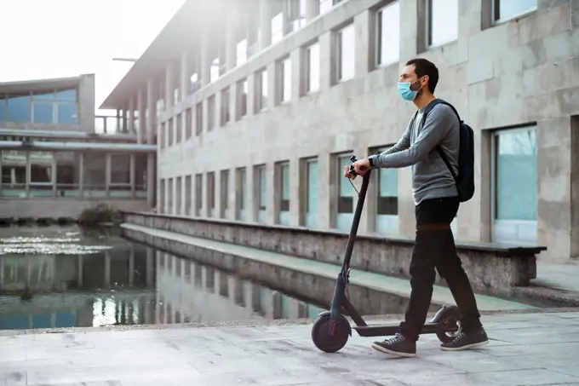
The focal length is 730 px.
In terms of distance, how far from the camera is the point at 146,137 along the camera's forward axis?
56.9 meters

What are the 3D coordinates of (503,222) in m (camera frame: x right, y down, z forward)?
(4.45, 0.62, 15.10)

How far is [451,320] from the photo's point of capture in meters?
5.05

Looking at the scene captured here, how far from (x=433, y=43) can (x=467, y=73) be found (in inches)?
90.7

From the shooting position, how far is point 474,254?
402 inches

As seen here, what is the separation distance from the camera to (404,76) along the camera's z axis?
5.02 meters

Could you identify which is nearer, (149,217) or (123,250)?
(123,250)

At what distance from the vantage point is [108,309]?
33.6ft

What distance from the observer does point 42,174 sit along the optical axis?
55.1 meters

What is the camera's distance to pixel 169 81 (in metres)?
47.1

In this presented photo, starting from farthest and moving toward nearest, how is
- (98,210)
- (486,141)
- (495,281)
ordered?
(98,210) > (486,141) > (495,281)

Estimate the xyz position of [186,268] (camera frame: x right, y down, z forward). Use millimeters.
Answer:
(-2390, 1751, 16797)

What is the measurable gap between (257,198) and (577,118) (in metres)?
18.3

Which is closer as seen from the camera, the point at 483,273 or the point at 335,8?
the point at 483,273

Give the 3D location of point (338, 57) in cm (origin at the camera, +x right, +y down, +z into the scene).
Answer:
(153, -424, 2275)

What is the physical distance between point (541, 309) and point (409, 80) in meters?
3.74

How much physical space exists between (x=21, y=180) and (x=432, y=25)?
43.3 metres

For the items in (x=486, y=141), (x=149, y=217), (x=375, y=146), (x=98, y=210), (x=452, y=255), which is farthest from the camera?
(x=98, y=210)

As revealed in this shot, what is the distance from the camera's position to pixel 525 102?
14.0 meters

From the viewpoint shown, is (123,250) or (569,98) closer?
(569,98)

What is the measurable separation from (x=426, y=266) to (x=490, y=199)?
11.1m

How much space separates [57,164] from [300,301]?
48.5m

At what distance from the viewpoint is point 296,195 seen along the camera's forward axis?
2511 cm
